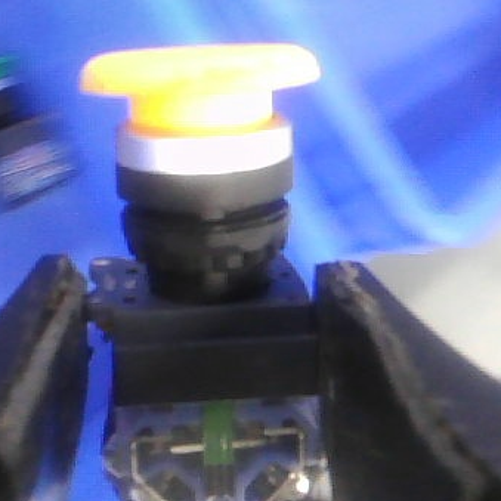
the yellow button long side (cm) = 3
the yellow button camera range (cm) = 10
